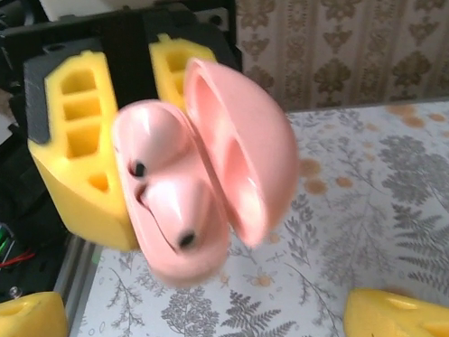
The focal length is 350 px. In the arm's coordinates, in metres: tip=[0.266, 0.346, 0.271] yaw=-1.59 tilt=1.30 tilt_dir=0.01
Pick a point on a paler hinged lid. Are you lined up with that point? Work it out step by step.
Paler hinged lid: at (247, 160)
Going straight down, the gripper lands at: (204, 307)
Gap right in the picture ~ 0.012 m
Gap up in the picture ~ 0.005 m
Picture right, in the arm's axes = (cos(yaw), sin(yaw)) = (cos(-1.59), sin(-1.59)) = (-0.019, -1.000)
Picture up, in the arm's axes = (-sin(yaw), cos(yaw)) = (1.000, -0.019)
Move = gap right * picture right + gap up * picture up = 0.012 * (-0.019, -1.000) + 0.005 * (1.000, -0.019) = (0.005, -0.012) m
Goal = tip + move = (0.266, 0.346) + (0.005, -0.012) = (0.271, 0.334) m
Length of the move = sqrt(0.005**2 + (-0.012)**2) = 0.013 m
Lined up (within 0.02 m)? 0.013 < 0.02, so yes
